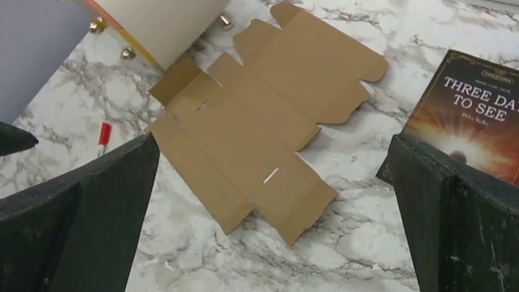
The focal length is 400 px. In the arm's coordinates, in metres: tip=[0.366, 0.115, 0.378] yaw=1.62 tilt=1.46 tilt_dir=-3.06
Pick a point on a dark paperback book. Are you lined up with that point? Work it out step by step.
Dark paperback book: pixel (483, 112)
Spot straight below the gripper: (379, 275)
Offset right in the picture ≈ 0.153 m
Offset up in the picture ≈ 0.173 m
Picture right, in the arm's axes = (cos(yaw), sin(yaw)) = (cos(1.62), sin(1.62)) = (-0.049, 0.999)
Picture up, in the arm's axes = (-sin(yaw), cos(yaw)) = (-0.999, -0.049)
Move = offset right × picture right + offset up × picture up = 0.153 × (-0.049, 0.999) + 0.173 × (-0.999, -0.049) = (-0.180, 0.144) m
New position = tip + move = (0.366, 0.115) + (-0.180, 0.144) = (0.186, 0.259) m
Distance to move = √((-0.180)² + 0.144²) = 0.231 m
Lined up (within 0.02 m)? 0.231 ≥ 0.02, so no
